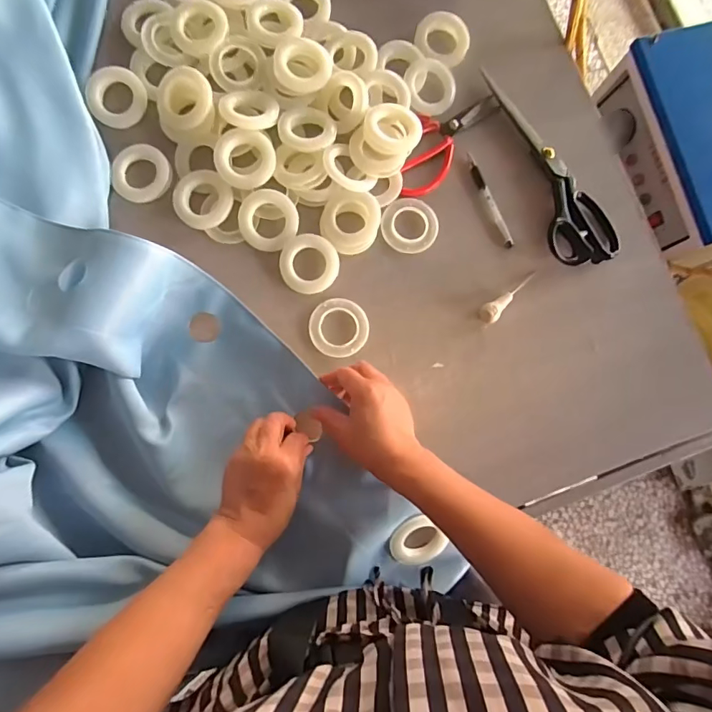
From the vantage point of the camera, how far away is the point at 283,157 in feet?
1.846

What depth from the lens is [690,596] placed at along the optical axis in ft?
4.440

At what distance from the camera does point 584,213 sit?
22.57 inches

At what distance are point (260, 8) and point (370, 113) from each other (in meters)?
0.203

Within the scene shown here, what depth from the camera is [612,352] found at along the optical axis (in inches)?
22.51

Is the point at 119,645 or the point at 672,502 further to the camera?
the point at 672,502

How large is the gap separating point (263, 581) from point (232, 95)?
556mm

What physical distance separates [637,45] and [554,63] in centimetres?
31.9

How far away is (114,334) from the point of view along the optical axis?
458 mm

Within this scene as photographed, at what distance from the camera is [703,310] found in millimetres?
1331

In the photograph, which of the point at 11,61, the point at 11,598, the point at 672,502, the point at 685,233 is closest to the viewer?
the point at 11,598

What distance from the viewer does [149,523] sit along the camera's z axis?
486 mm

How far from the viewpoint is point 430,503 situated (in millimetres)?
410

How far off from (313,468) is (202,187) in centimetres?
35.8

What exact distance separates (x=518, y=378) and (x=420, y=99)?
1.236ft

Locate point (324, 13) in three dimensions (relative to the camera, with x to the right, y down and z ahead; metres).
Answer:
(-0.042, -0.449, 0.605)

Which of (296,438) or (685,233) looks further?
(685,233)

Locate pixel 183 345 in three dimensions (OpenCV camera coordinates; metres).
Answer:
(-0.200, -0.012, 0.536)

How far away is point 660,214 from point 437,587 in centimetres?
79.0

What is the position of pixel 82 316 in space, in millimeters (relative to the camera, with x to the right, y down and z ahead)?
(-263, -38, 444)

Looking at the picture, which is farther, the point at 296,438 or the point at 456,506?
the point at 296,438

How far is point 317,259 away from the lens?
55.3 cm

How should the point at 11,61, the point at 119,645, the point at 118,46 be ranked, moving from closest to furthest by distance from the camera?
the point at 119,645 < the point at 11,61 < the point at 118,46
